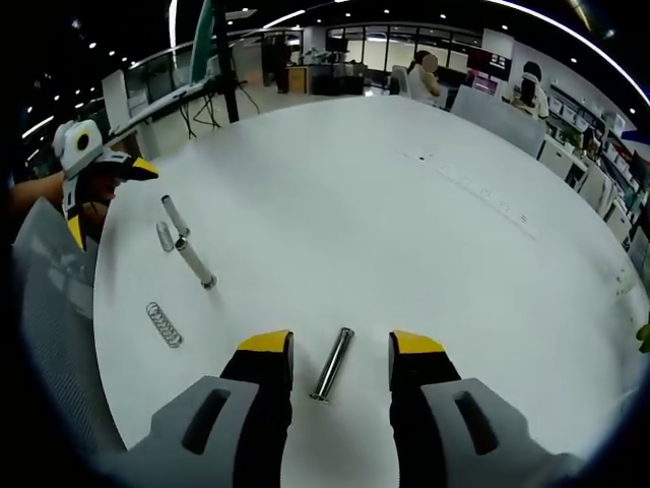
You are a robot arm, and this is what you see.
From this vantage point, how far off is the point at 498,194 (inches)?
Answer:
about 11.8 inches
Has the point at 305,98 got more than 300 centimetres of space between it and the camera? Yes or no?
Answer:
yes
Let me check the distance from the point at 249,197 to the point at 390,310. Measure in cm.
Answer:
about 22.4 centimetres
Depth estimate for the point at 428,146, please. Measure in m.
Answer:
about 0.409 metres
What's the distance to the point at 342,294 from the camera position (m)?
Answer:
about 0.179 metres
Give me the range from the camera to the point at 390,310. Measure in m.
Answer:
about 0.168 metres
